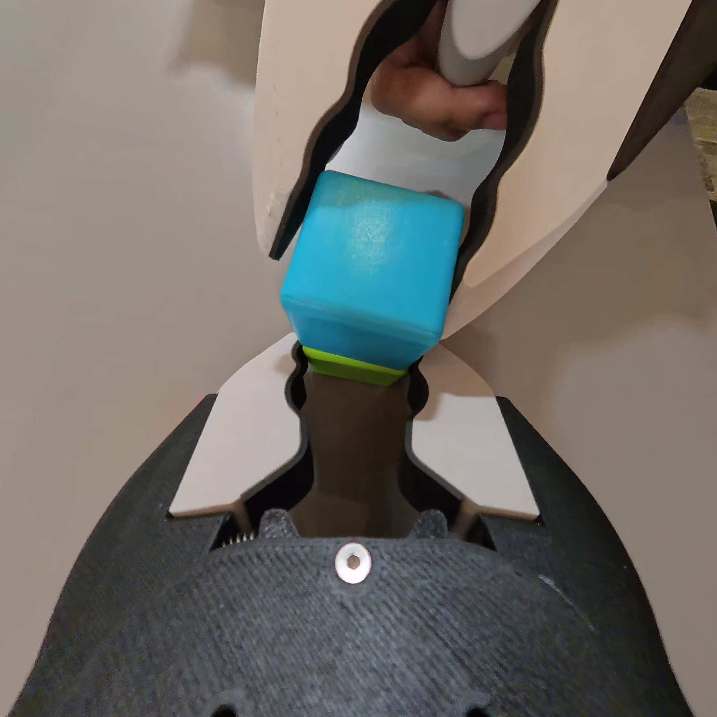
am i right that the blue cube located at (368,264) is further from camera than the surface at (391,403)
nope
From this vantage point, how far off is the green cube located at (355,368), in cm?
11.8 centimetres
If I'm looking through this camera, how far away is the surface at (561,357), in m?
0.165 metres
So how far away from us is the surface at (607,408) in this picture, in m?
0.160 metres
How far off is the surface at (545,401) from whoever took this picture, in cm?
15.8 centimetres
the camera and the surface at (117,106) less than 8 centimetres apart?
nope
